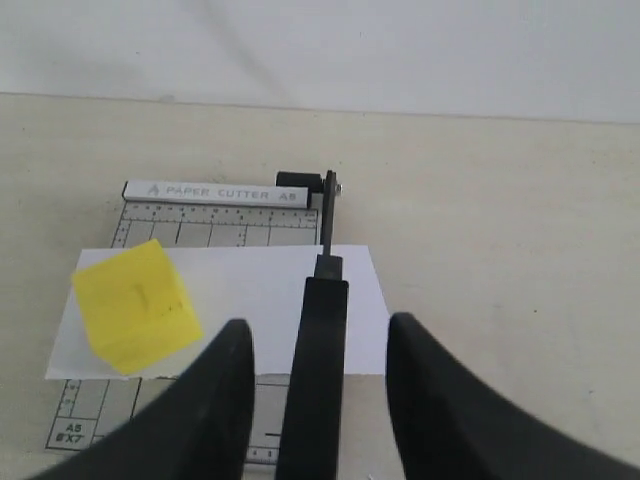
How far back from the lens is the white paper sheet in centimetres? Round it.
39 centimeters
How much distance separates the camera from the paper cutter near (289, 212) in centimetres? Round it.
43 centimeters
